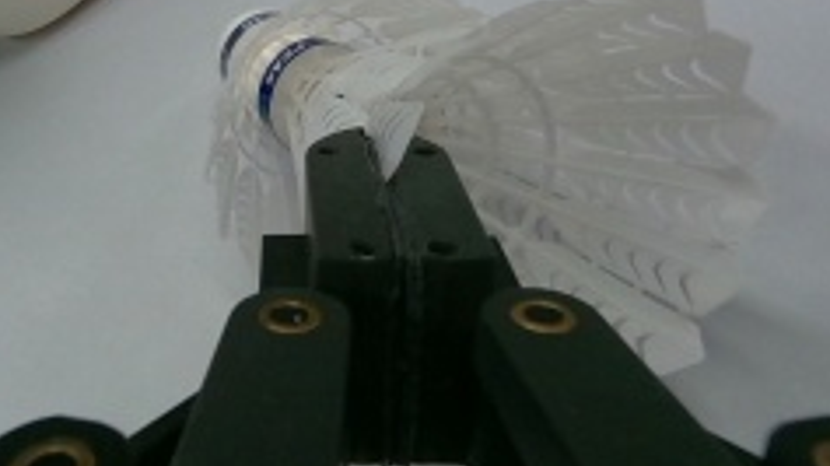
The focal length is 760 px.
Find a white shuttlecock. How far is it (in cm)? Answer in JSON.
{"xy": [579, 103], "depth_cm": 13.0}
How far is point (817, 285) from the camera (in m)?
0.12
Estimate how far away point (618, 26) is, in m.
0.13
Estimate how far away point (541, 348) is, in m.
0.07
